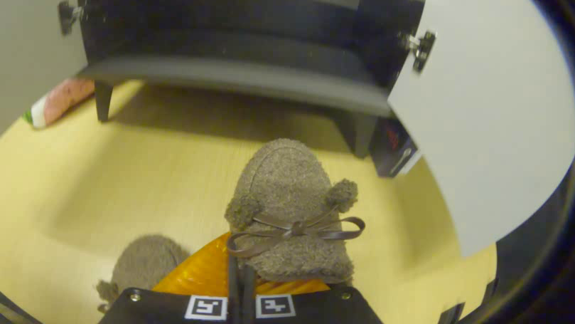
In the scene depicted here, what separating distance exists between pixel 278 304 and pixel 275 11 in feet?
1.910

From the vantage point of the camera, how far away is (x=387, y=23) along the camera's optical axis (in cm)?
29.3

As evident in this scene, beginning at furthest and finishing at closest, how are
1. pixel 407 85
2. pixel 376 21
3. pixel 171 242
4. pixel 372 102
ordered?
pixel 376 21, pixel 372 102, pixel 407 85, pixel 171 242

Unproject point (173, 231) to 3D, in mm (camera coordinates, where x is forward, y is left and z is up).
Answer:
(227, 124, -94)

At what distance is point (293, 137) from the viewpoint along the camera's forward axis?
1.270ft

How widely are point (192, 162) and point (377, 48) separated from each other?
377 mm

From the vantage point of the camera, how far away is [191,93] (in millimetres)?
413

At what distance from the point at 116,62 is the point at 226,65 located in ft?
0.580

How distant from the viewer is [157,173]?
0.272 m

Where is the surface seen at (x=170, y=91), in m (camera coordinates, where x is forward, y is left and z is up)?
(0.406, 0.239, 0.165)

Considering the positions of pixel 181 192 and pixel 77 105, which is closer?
pixel 181 192

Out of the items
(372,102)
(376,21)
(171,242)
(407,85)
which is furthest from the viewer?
(376,21)

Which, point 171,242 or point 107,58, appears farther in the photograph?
point 107,58

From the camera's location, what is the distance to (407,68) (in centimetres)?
24.1

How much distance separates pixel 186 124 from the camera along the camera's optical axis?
0.349 m

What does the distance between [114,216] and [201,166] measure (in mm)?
143

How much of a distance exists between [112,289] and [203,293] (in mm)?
127

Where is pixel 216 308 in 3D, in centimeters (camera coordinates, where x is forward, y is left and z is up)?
(6.6, 2.2, -6.3)

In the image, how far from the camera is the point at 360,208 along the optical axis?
312mm

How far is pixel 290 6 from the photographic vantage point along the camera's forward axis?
0.424 meters

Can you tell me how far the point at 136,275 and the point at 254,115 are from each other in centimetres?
34.4

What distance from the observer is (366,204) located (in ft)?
1.049
